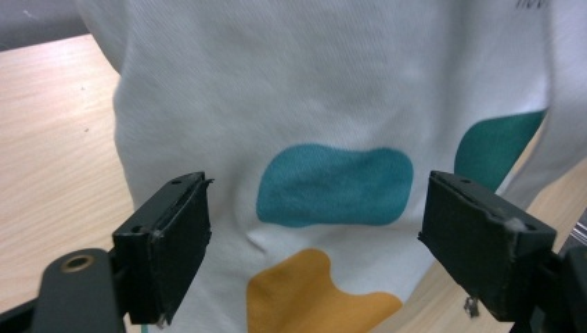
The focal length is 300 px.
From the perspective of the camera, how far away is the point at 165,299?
0.07m

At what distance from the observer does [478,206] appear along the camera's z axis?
0.07 meters

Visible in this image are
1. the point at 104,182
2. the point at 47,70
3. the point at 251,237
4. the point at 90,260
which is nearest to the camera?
the point at 90,260

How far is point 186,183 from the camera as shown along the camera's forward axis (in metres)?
0.09

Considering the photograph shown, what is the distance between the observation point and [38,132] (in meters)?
0.30

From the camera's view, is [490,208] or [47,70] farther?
[47,70]

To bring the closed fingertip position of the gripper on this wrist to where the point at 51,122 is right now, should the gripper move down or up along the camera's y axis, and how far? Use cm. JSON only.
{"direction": "up", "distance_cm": 5.4}

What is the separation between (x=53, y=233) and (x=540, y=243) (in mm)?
310

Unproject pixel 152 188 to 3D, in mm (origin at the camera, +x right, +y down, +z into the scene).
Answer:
(-61, 9, 130)

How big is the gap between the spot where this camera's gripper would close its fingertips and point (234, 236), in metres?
0.06

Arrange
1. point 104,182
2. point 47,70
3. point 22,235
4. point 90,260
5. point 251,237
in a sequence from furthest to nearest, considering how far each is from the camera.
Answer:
1. point 47,70
2. point 104,182
3. point 22,235
4. point 251,237
5. point 90,260

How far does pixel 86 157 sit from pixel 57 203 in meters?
0.05

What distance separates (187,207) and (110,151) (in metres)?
0.27

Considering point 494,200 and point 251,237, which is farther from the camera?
point 251,237

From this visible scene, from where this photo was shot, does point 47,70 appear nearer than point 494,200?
No

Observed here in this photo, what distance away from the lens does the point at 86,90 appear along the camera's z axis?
1.161 ft

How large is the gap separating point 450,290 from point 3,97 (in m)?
0.49

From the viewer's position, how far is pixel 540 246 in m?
0.06

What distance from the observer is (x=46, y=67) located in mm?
372

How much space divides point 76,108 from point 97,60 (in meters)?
0.10

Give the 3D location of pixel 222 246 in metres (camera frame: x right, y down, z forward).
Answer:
(-0.036, 0.040, 0.151)

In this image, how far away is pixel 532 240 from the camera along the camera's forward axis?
0.06m

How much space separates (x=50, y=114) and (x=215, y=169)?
0.31m

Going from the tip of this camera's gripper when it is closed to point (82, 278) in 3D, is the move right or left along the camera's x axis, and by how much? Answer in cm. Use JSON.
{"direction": "left", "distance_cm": 5.0}

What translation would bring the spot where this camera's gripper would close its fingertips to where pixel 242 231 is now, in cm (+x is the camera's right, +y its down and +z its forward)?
(-3.5, 2.4, 3.5)

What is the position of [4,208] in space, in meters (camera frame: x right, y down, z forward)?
(-0.243, 0.035, 0.251)

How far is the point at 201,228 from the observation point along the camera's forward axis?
0.301 ft
